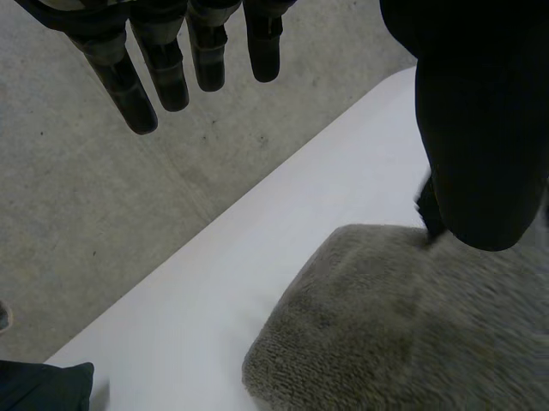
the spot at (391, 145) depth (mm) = 529
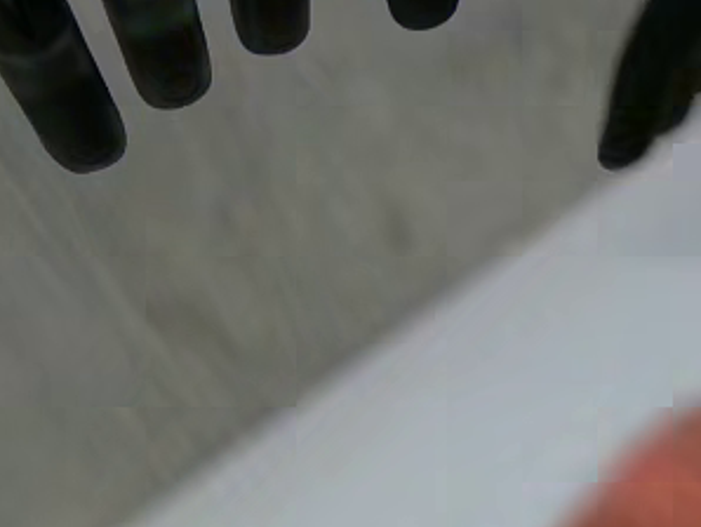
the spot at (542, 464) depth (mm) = 391
